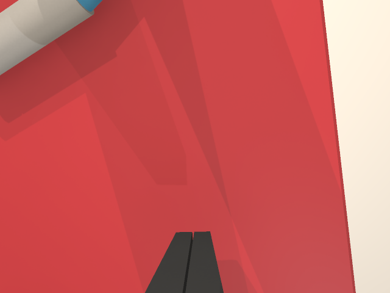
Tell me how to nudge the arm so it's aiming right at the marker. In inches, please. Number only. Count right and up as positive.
(-2.7, 3.5)
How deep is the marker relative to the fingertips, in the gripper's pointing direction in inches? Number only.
0.3
